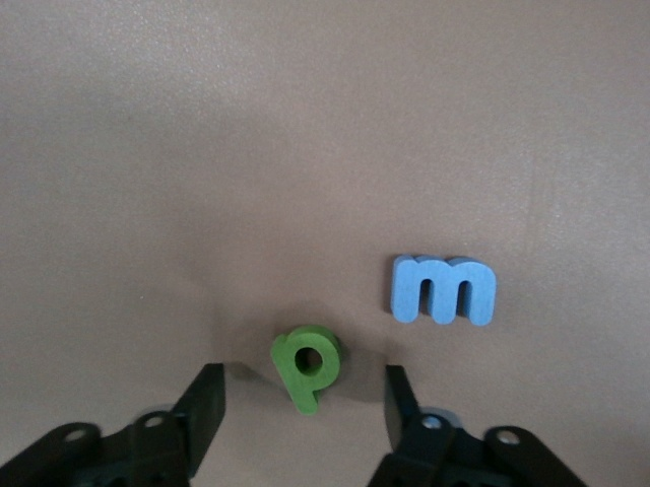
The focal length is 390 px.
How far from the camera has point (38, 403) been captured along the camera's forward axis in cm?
16.4

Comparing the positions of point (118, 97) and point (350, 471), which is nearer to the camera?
point (118, 97)

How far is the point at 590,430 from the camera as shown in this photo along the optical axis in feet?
0.52

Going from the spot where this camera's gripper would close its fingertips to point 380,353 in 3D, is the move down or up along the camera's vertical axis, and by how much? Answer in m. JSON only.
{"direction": "up", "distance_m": 0.020}

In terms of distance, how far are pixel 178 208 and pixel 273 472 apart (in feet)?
0.39

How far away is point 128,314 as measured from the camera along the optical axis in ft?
0.51

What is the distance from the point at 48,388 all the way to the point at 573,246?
0.713ft

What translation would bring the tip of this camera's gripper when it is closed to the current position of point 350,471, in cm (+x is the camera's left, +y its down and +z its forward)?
(-2.0, 3.3, 0.2)

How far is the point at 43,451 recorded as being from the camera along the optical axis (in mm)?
98

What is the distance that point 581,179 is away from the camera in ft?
0.46

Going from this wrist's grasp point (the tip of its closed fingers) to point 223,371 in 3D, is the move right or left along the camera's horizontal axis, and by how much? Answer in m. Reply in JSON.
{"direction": "left", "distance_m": 0.031}

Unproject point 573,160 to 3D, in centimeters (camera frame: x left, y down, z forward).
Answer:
(-8.8, -3.1, 14.0)

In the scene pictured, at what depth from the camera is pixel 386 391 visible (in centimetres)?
14.9

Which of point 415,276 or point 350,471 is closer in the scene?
point 415,276

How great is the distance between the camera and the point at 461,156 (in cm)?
14.1

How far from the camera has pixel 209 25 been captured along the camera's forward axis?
0.445ft

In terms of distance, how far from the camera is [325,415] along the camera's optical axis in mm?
162

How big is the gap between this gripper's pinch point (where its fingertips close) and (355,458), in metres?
0.03

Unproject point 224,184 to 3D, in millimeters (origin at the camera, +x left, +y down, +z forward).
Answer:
(38, -24, 145)

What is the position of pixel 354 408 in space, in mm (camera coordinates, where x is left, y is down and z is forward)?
(-11, 66, 161)

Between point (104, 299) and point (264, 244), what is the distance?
0.07 meters

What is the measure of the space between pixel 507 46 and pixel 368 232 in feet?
0.26

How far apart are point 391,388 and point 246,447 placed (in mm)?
72

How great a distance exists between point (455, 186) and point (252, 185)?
0.07 metres
